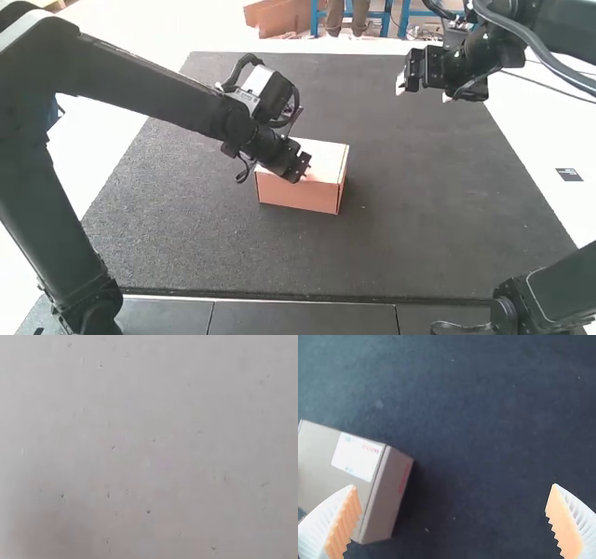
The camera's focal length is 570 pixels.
[INFO] point <160, 357> distance from viewpoint: 138 millimetres
[INFO] lens-to-lid near <168, 395> distance: 138 millimetres
[INFO] estimated depth of point <184, 467>: 136 millimetres
[INFO] depth at point <163, 483>: 137 millimetres
